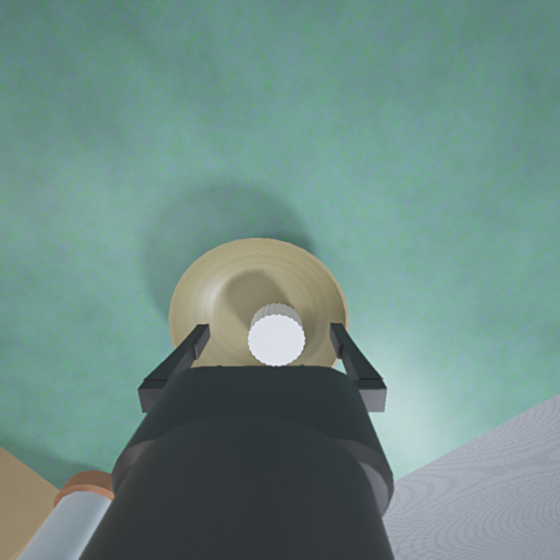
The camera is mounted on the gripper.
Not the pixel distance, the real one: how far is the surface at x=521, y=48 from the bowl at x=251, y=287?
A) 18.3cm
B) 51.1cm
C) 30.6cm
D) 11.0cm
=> C) 30.6cm
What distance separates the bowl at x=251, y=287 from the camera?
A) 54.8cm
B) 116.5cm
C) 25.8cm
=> C) 25.8cm
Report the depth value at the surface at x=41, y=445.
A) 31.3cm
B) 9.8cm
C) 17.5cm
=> A) 31.3cm
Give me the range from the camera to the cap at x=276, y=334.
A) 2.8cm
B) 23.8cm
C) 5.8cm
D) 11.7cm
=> B) 23.8cm
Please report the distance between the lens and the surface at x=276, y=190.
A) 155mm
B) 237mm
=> B) 237mm
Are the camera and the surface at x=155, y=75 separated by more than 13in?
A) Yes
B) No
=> B) No
